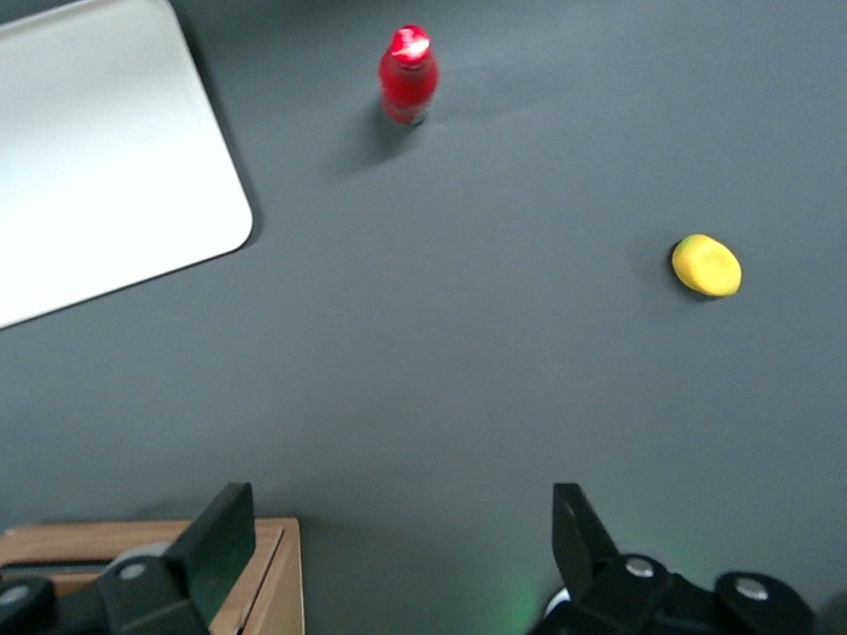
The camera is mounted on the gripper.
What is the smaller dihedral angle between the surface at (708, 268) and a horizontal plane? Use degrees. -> 8°.
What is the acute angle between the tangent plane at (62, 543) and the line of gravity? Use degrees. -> 7°.
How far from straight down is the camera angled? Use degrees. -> 11°.
